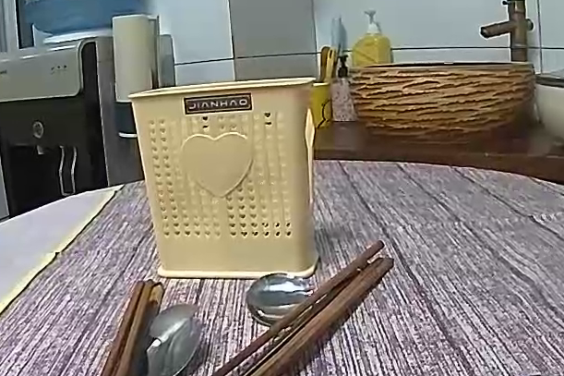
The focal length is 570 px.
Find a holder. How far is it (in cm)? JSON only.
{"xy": [224, 192], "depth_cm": 44.3}
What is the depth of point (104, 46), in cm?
102.5
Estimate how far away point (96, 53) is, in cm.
101.1
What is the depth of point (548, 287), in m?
0.390
